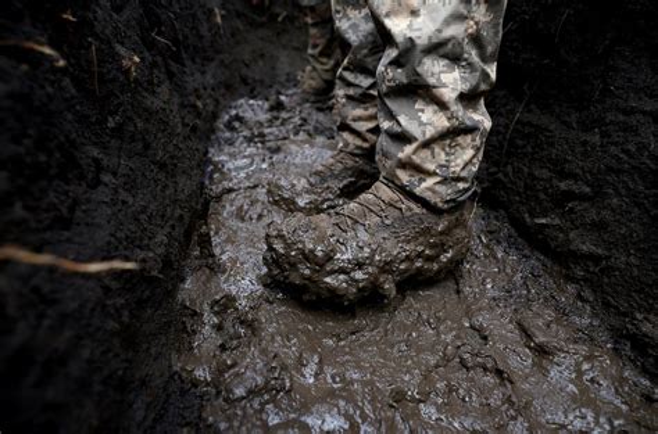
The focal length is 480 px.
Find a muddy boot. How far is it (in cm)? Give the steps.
Position in the image: (367, 247)
Edge pixels: (267, 264), (469, 230)
Span in the image = sqrt((469 - 267)^2 + (264 - 230)^2) = 205 px
Physical span: about 30.0 cm
Depth = focal length * physical span / span in the image = 480 * 30.0 / 205 = 70.2 cm
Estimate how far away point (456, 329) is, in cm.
70.8
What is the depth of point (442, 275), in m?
0.764
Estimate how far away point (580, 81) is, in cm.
74.3
